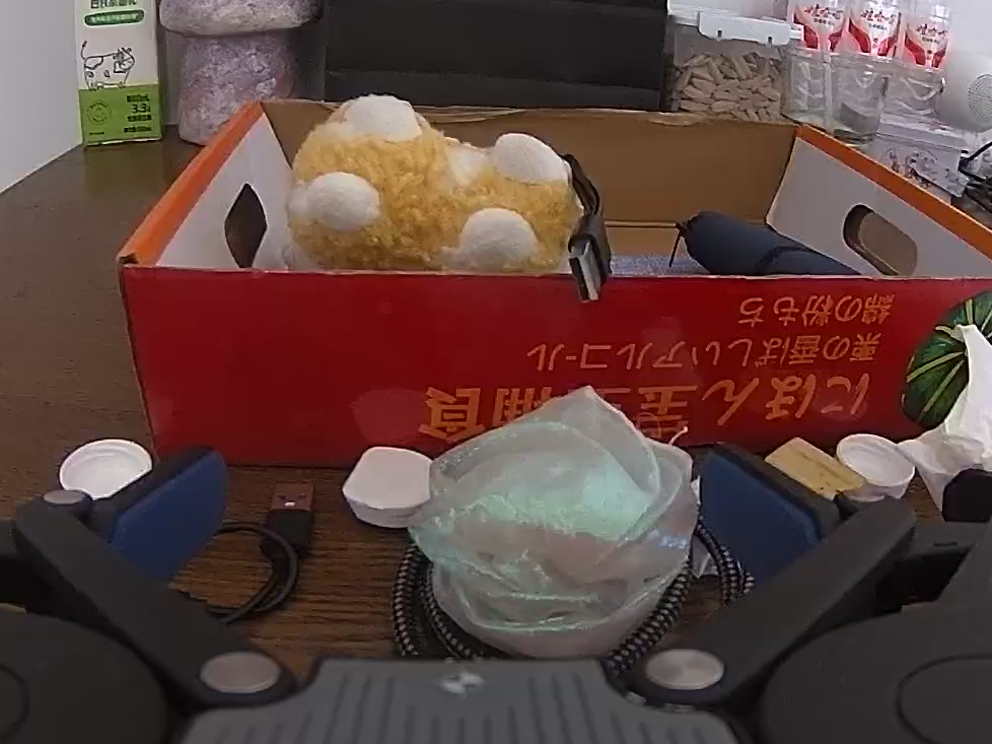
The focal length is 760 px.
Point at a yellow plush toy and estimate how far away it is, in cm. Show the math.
Location: (382, 192)
Opposite edges: (293, 181), (570, 186)
Span in the image = √((570 − 293)² + (186 − 181)²) = 277 px
Physical span ≈ 9.0 cm
Distance from the camera = focal length × physical span ÷ span in the image = 760 × 9.0 ÷ 277 = 24.7 cm
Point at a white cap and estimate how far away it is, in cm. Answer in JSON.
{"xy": [101, 466], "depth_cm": 20.9}
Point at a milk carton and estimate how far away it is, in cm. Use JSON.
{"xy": [118, 50], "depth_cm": 56.0}
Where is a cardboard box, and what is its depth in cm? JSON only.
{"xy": [259, 361], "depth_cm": 21.1}
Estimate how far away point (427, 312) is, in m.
0.207
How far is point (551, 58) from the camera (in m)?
0.547
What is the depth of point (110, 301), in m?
0.331
